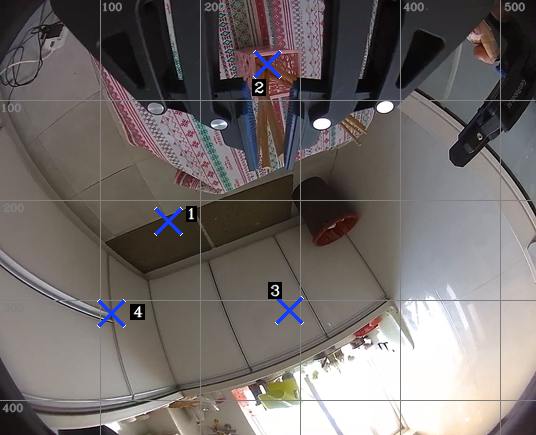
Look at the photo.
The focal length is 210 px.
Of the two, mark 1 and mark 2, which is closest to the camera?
Mark 2
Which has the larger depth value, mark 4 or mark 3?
Mark 3
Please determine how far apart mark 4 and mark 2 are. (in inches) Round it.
Roughly 36 in
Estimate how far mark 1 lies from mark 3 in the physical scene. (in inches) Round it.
Roughly 28 in
